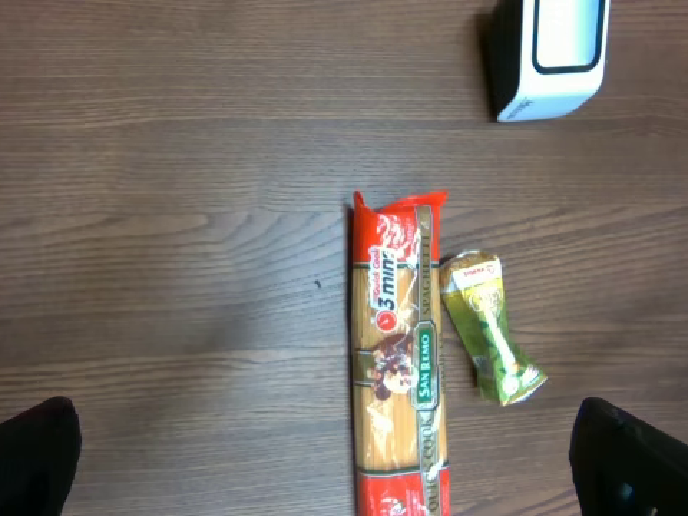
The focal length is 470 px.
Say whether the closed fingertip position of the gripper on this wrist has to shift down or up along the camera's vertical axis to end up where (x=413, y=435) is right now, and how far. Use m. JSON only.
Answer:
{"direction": "down", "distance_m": 0.121}

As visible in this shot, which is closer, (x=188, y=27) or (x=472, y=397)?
(x=188, y=27)

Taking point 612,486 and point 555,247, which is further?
point 555,247

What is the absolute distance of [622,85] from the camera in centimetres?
53.3

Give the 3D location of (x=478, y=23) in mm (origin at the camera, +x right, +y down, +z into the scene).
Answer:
(140, -246, 496)

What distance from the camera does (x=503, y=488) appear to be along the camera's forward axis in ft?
1.519

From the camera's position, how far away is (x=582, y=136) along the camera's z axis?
0.515m

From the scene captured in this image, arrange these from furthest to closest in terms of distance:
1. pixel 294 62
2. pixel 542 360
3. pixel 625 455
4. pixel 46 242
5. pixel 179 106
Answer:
pixel 542 360 → pixel 294 62 → pixel 179 106 → pixel 46 242 → pixel 625 455

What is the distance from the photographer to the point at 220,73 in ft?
1.405

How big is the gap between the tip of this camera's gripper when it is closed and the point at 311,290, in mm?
339

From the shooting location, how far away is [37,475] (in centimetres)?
7.3

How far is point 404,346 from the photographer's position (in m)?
0.412

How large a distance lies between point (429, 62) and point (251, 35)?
18.0 cm

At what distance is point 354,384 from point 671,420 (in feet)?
1.173

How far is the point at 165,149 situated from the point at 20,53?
148 millimetres

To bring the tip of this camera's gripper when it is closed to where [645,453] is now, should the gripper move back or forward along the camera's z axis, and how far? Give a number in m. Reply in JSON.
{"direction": "back", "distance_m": 0.023}

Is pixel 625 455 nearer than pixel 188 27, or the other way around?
pixel 625 455

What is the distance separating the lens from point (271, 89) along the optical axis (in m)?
0.439

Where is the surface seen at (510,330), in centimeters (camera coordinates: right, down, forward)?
(16.7, 7.3, 47.8)

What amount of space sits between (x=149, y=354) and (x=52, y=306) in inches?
3.60

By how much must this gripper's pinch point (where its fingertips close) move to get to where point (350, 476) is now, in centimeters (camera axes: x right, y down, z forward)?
(1.2, 16.8, 33.3)

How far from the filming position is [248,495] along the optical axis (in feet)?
1.331

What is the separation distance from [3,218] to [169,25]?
0.227m

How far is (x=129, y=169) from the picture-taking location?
0.403 m

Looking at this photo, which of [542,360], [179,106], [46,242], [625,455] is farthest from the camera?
[542,360]

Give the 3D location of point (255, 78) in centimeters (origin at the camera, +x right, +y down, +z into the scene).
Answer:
(-8.4, -17.0, 43.6)

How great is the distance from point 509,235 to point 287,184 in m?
0.232
